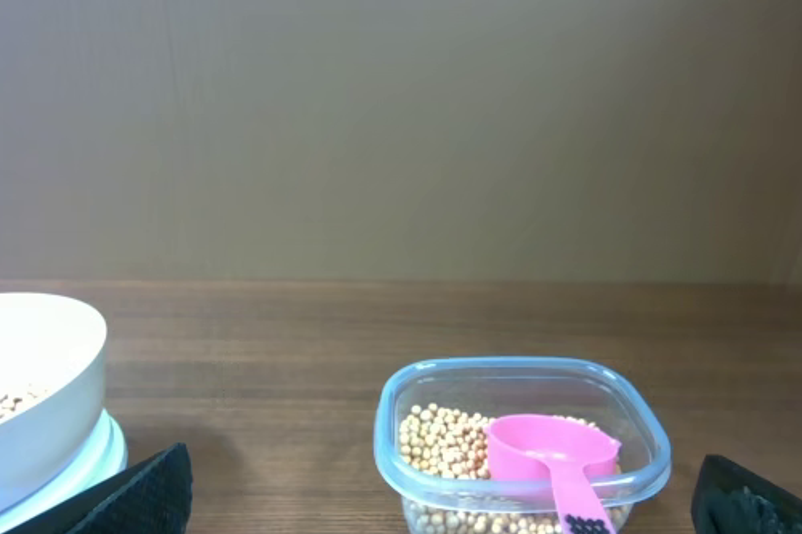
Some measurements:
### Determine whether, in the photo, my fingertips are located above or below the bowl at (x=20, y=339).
below

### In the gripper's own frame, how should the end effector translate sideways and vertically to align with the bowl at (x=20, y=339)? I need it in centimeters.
left by 28.0; down by 10.0

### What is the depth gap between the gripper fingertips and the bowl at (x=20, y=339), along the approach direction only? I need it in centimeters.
22.0

